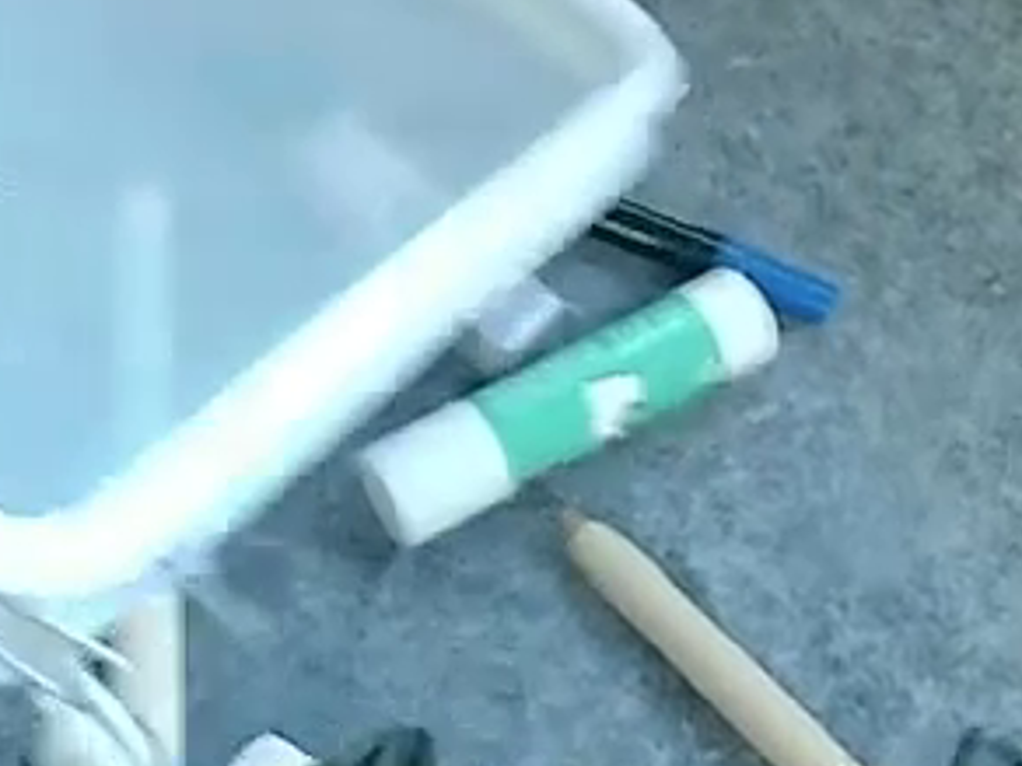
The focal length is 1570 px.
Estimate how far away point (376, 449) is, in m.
0.288
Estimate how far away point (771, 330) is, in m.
0.308
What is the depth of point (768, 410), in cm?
31.9
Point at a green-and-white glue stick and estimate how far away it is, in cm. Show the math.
Location: (456, 459)
Endpoints: (374, 505), (767, 305)
Size in the image = √((767 − 374)² + (505 − 305)²) = 441 px
Actual size ≈ 8.6 cm
Distance = focal length × actual size / size in the image = 1570 × 8.6 / 441 = 30.6 cm
